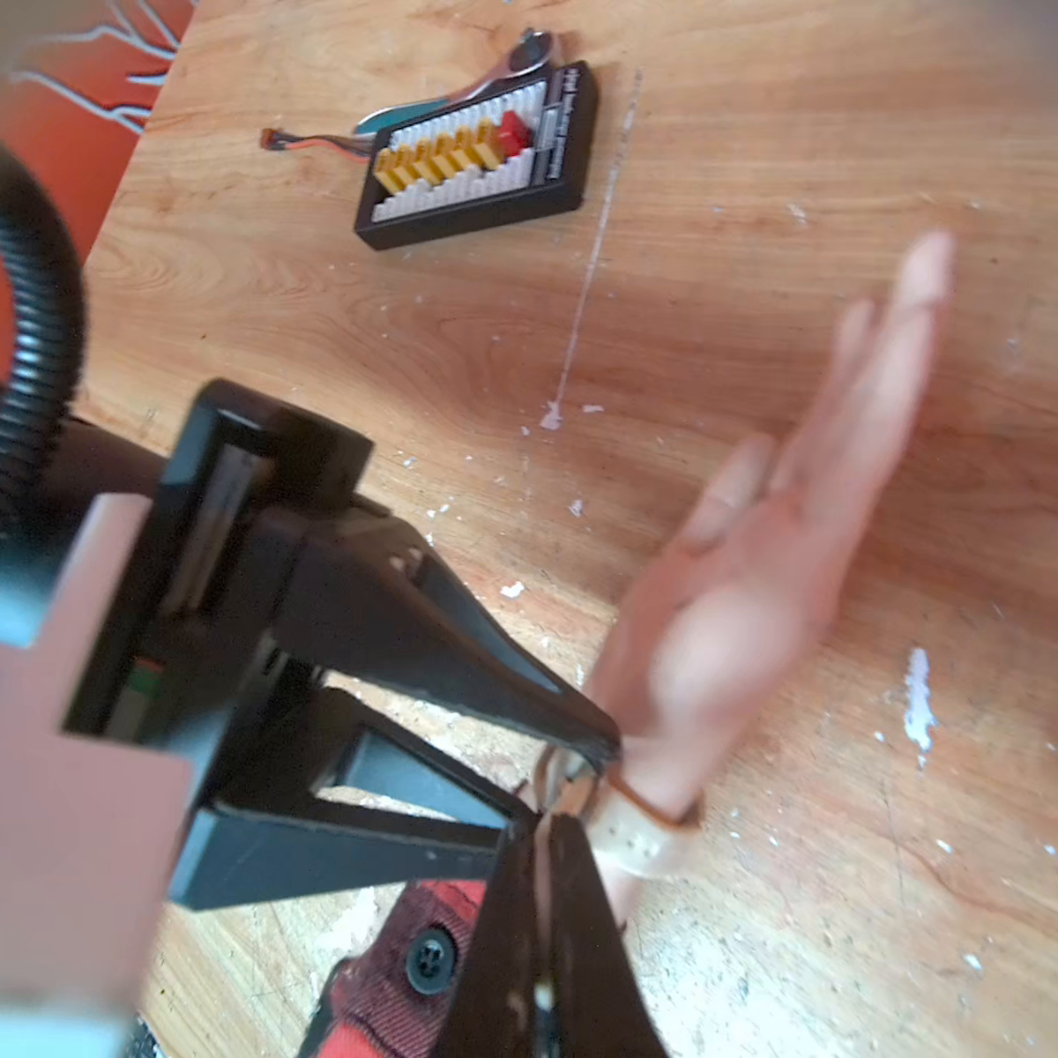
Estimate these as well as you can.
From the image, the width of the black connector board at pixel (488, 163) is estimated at 2.9 in.
